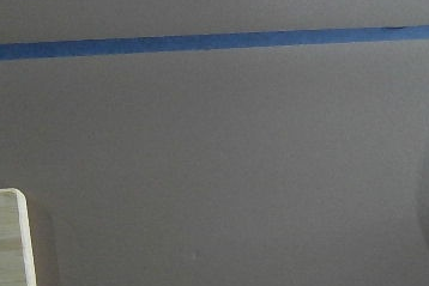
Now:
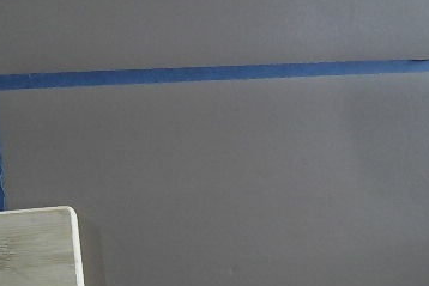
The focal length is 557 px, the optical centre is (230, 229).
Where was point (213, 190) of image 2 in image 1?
[174, 169]
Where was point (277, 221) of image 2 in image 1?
[243, 202]
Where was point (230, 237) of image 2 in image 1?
[192, 219]
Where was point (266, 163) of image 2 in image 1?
[231, 139]
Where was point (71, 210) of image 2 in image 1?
[18, 192]
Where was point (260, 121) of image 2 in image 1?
[224, 94]
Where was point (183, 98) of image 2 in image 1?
[140, 71]
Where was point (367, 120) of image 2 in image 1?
[338, 92]
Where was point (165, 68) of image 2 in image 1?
[120, 38]
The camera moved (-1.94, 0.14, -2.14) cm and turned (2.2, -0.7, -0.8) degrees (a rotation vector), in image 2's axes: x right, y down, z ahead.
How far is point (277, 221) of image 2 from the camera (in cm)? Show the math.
Same point in image 1: (243, 202)
Lens distortion: small
Corrected for the turn = (243, 202) rotated by (-2.2, 0.7, 0.8) degrees = (250, 224)
Parallax in x = 250 − 277 = -27 px
Pixels from centre = 250 − 230 = 20 px
Depth = (focal length × move right − pixels from centre × move ahead) ÷ parallax = (557 × (-1.94) − 20 × (-2.14)) ÷ (-27) = (-1080.58 − (-42.8)) ÷ (-27) = -1037.78 ÷ (-27) = 38.4 cm
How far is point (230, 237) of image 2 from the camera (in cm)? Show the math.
Same point in image 1: (192, 219)
Lens distortion: small
Corrected for the turn = (192, 219) rotated by (-2.2, 0.7, 0.8) degrees = (199, 240)
Parallax in x = 199 − 230 = -31 px
Pixels from centre = 199 − 230 = -31 px
Depth = (focal length × move right − pixels from centre × move ahead) ÷ parallax = (557 × (-1.94) − (-31) × (-2.14)) ÷ (-31) = (-1080.58 − 66.34) ÷ (-31) = -1146.92 ÷ (-31) = 37.0 cm
